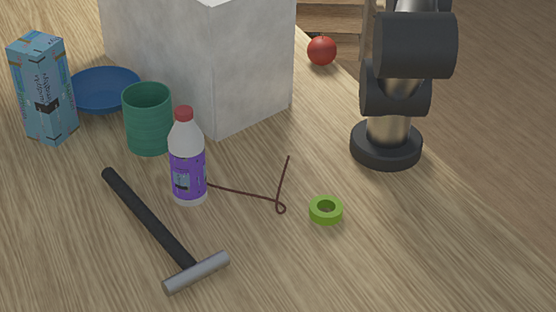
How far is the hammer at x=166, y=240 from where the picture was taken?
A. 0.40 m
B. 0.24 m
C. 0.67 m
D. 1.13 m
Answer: D
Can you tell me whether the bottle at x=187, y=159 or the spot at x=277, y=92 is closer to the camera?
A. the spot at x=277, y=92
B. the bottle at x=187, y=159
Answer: B
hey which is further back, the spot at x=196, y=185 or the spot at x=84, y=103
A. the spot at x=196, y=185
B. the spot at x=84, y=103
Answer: B
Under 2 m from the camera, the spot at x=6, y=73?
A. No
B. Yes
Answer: B
